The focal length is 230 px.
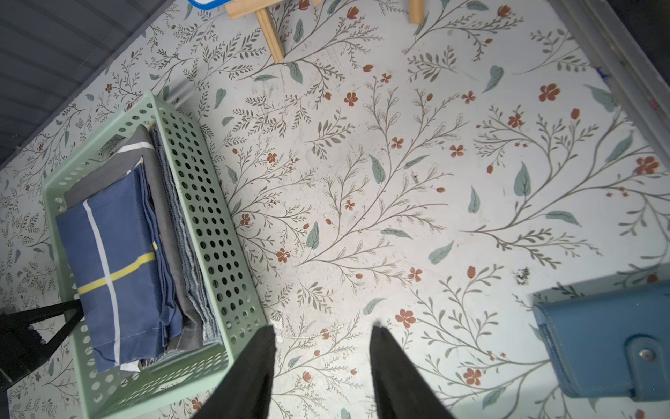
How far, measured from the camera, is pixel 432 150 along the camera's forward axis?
267 millimetres

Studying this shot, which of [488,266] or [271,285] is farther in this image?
[271,285]

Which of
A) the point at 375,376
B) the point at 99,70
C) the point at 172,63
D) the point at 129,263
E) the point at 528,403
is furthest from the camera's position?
the point at 99,70

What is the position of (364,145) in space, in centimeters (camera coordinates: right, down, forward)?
(4.8, -7.0, 29.2)

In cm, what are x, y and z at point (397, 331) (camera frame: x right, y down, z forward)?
(8.1, 13.2, 26.6)

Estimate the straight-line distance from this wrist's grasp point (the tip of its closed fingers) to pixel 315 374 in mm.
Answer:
245

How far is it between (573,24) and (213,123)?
1.477 ft

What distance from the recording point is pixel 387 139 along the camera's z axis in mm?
283

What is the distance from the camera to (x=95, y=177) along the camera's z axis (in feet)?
1.07

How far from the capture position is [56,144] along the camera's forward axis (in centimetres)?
50.6

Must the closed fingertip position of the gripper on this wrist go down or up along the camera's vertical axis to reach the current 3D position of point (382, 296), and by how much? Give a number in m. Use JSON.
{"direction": "down", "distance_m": 0.048}

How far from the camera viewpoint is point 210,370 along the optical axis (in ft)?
0.89

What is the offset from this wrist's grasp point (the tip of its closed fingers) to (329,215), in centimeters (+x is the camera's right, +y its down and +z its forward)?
(0.4, -3.9, 20.5)

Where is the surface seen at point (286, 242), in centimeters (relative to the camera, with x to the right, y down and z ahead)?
(-5.3, 4.5, 31.7)

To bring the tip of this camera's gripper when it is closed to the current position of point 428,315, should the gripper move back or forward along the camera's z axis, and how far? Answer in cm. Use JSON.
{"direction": "forward", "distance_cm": 16.1}

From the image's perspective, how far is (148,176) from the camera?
0.30 m

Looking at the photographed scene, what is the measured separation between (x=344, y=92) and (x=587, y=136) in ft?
0.83

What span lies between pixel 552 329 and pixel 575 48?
0.25 m

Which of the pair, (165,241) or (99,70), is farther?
(99,70)

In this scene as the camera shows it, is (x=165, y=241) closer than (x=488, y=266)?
No

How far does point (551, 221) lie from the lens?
22.8cm

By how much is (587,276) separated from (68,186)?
689 millimetres

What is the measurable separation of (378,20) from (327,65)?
7.9 cm

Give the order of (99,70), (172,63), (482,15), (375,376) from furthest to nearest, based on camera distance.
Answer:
(99,70) → (172,63) → (482,15) → (375,376)

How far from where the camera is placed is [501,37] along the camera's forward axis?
0.827 ft

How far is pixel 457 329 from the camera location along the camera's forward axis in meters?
0.25

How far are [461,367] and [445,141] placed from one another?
0.738 feet
